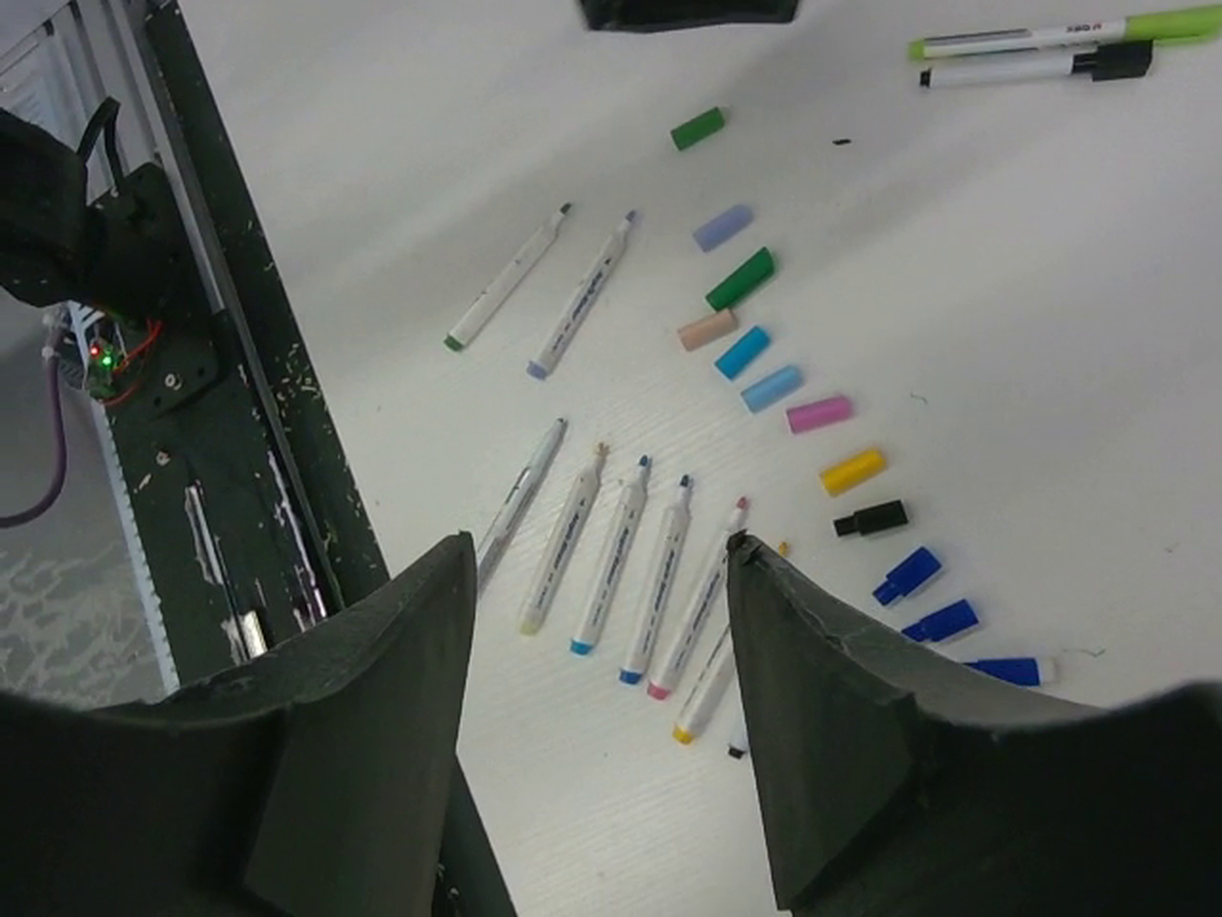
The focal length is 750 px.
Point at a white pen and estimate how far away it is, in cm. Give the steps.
Pixel: (613, 562)
Edge pixels: (581, 653), (646, 457)
Apparent size = √((646 - 581)² + (653 - 457)²) = 206 px
Physical size ≈ 10.9 cm
Depth = focal length · physical size / apparent size = 750 · 10.9 / 206 = 39.7 cm
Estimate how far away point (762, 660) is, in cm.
11.7
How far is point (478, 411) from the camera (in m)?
0.445
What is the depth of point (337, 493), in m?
0.472
